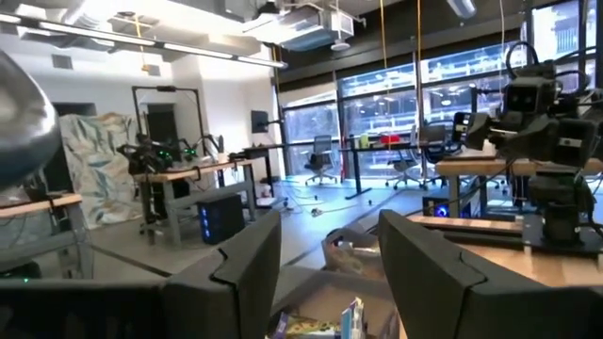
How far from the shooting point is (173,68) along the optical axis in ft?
17.986

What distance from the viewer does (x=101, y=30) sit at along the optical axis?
4095mm

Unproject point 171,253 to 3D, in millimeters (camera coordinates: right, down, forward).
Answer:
(-1390, 858, 3212)

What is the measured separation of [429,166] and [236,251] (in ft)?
13.921

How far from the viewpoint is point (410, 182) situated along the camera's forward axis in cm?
432.0

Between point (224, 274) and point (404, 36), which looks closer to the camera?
point (224, 274)

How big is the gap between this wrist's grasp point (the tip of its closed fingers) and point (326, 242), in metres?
0.502

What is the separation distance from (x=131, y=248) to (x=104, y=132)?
2.213 meters

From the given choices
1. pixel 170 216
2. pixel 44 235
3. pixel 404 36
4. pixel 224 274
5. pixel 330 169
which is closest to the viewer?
pixel 224 274

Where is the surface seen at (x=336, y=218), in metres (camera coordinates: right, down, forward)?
(0.405, 0.561, 3.710)

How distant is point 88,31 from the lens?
3.872m

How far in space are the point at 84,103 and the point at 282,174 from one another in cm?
338.4

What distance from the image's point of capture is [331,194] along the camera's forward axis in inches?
190.63

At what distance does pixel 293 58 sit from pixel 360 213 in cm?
344.4

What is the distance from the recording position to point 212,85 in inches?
207.50

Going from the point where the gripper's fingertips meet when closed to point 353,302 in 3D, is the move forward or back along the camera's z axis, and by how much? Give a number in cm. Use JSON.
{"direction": "forward", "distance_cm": 30.1}

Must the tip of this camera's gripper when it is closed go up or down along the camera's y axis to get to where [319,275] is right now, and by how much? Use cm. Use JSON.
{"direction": "down", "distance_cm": 13.5}

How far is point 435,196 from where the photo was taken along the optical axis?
7.889 feet

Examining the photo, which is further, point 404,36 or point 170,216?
point 404,36

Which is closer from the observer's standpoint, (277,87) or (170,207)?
(170,207)

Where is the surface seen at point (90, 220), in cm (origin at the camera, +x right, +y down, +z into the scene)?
(-318.4, 72.2, 452.9)

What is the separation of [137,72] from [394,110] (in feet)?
14.272

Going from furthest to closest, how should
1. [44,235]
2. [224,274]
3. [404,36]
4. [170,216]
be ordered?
[404,36] → [170,216] → [44,235] → [224,274]

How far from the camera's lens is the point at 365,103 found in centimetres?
505.0

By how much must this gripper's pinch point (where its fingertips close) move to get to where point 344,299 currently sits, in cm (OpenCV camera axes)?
(4.9, 16.5, 33.0)

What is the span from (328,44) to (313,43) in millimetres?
273

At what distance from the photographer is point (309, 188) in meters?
5.361
